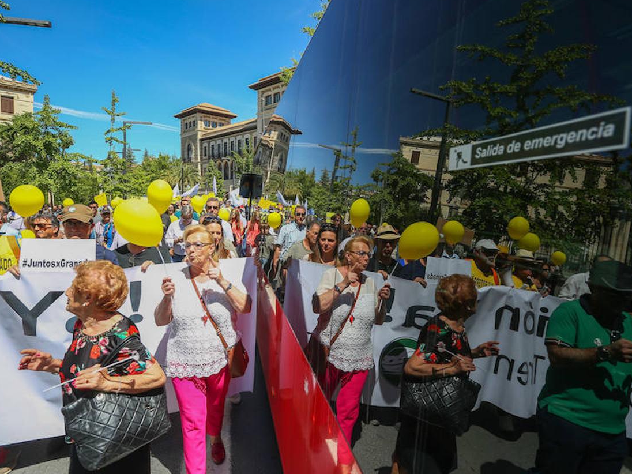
Please estimate how far point (530, 175) lies from the yellow balloon at (139, 222). Tell me briefly.

213.1 cm or so.

Tell me the distance from the camera to the yellow balloon at (139, 222). Tell me briefly.

Depth: 237.6 cm.

How far does the camera sit from point (507, 82)? Tell me briefly.

76.8 cm.

Next: point (530, 175) or point (477, 260), which is closer to the camera? Tell me briefly.

Going with point (530, 175).

